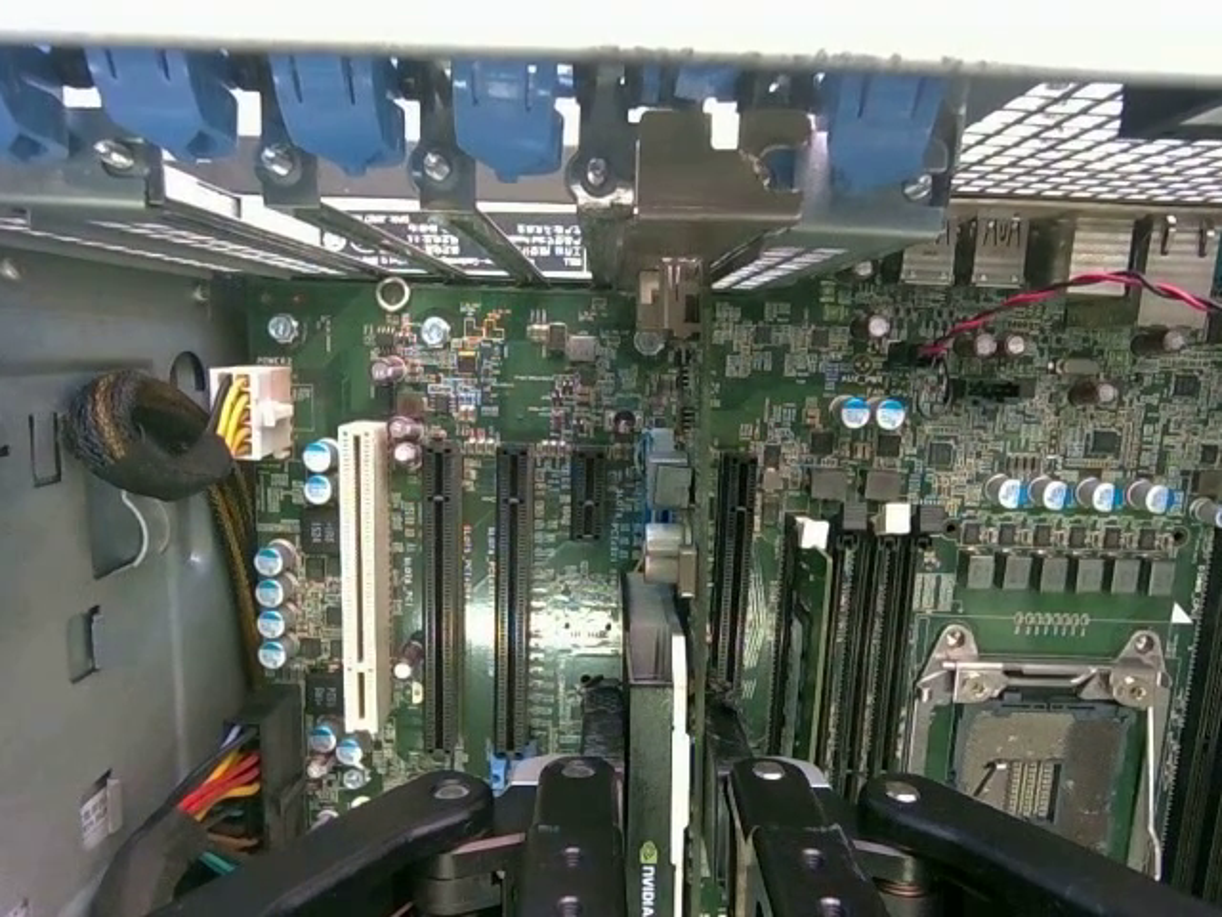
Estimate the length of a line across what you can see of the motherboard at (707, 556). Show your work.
True size: about 27.3 cm
Opposite edges: (259, 529), (1206, 587)
Size in pixels = sqrt((1206 - 259)^2 + (587 - 529)^2) = 949 px
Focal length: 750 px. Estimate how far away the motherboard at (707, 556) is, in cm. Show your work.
Depth = focal length * true size / size in pixels = 750 * 27.3 / 949 = 21.6 cm
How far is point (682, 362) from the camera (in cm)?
20.6
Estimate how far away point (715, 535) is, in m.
0.21
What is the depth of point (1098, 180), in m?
0.15
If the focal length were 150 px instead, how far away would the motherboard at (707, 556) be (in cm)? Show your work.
Depth = focal length * true size / size in pixels = 150 * 27.3 / 949 = 4.3 cm
